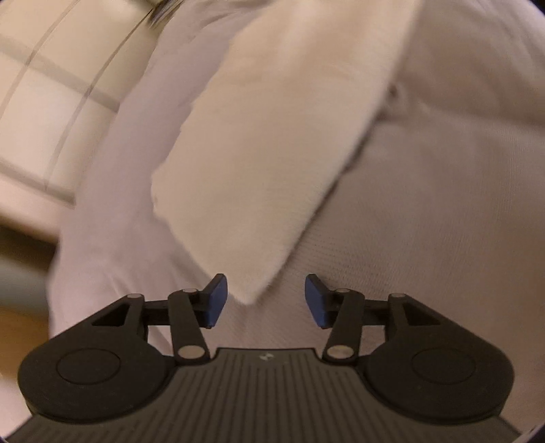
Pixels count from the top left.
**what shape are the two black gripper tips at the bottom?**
they're slanted and taper to narrow, rounded ends.

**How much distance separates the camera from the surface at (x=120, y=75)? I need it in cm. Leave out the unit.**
144

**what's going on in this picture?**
a black two-fingered gripper is hovering over a greyish-lilac fabric with a cream piece on it, with a blurry pale background off to the left.

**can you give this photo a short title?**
gripper over soft fabric

